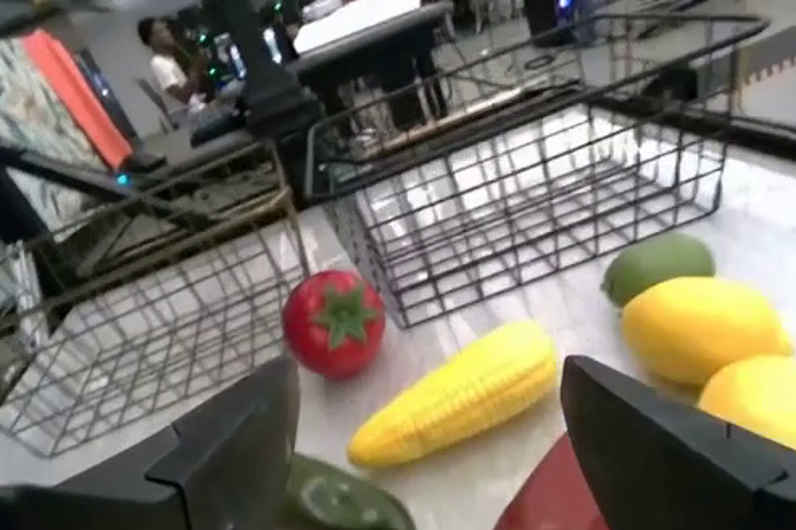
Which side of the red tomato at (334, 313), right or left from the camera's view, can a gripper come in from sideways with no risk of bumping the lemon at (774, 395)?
left
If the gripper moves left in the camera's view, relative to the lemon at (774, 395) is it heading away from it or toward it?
away from it
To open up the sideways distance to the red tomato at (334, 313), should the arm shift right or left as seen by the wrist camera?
right
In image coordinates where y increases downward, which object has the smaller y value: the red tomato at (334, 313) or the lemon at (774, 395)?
the red tomato
